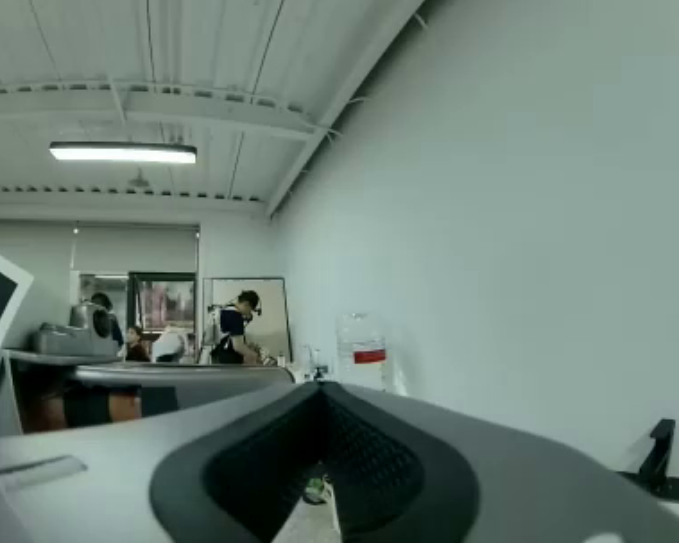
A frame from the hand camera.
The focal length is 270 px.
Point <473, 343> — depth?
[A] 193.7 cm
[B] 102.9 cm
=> [B]
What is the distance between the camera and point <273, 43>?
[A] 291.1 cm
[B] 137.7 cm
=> [B]
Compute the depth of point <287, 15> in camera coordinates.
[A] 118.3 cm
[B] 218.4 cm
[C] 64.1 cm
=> [A]
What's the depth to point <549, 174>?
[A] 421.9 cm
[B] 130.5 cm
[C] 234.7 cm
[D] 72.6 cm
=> [D]
